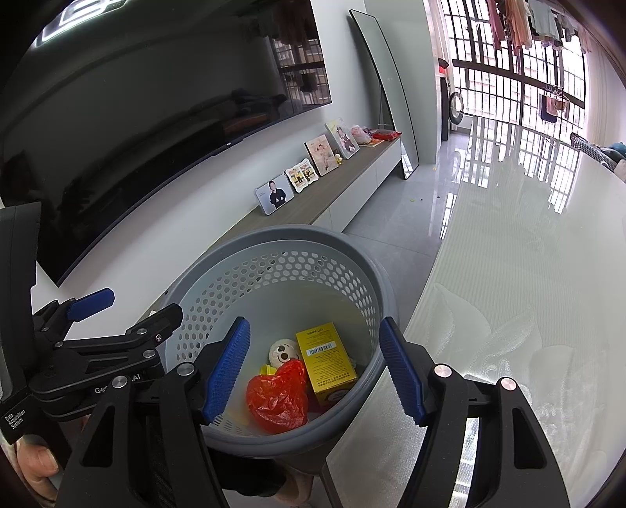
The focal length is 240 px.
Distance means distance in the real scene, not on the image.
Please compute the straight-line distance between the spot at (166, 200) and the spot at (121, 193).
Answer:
Close to 20.4 centimeters.
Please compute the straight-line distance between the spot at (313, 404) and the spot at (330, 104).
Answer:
Close to 147.9 centimeters.
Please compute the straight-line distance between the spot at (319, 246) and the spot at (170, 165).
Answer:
Close to 60.0 centimeters.
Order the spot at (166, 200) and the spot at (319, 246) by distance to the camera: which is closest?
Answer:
The spot at (319, 246) is the nearer one.
